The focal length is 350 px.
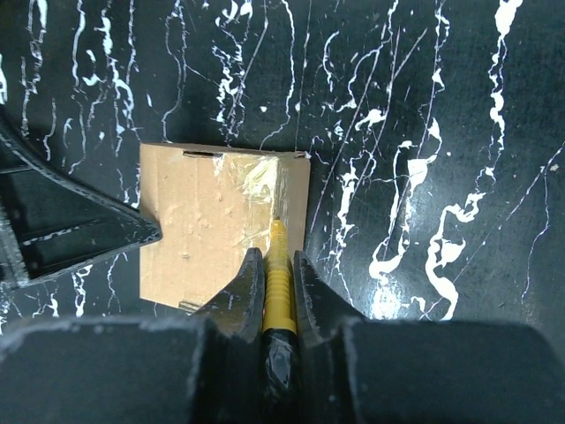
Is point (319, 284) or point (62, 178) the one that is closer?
point (319, 284)

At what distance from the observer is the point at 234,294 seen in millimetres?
96

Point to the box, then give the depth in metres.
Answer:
(203, 230), 0.226 metres

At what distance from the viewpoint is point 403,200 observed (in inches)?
9.73

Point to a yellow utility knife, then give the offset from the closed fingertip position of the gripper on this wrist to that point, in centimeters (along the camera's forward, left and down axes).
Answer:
(279,274), offset (-2.9, 0.1, 0.1)

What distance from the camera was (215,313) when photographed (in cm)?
8.3

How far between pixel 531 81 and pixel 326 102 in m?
0.130

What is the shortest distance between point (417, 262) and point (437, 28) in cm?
15.9

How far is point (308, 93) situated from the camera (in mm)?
253

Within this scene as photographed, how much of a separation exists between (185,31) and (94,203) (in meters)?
0.156

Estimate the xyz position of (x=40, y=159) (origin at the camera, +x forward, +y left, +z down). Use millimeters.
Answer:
(189, 136, -31)

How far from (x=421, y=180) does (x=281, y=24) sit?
151 mm

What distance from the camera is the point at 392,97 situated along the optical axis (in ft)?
0.781

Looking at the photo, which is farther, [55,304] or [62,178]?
[55,304]

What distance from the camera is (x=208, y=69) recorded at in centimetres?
27.1

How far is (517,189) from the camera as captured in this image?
226 millimetres

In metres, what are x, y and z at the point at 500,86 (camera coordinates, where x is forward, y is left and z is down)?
(0.219, -0.138, -0.083)

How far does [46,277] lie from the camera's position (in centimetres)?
19.6

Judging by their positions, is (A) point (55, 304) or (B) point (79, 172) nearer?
(B) point (79, 172)
